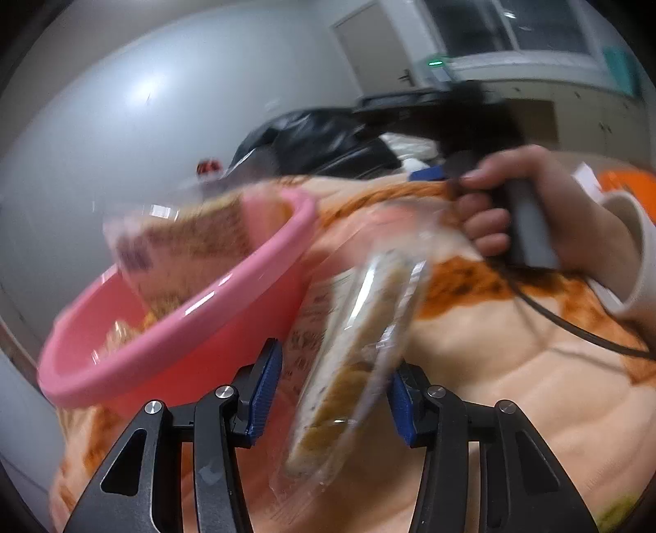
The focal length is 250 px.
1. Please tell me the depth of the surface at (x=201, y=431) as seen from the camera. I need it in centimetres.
5.5 cm.
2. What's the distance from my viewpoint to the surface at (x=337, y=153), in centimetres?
63.0 cm.
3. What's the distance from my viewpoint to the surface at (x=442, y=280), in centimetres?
16.8 cm.
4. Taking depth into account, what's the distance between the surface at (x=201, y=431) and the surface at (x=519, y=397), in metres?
0.132 m.
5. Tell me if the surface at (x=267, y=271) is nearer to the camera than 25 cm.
Yes.
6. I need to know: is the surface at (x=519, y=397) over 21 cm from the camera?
No.
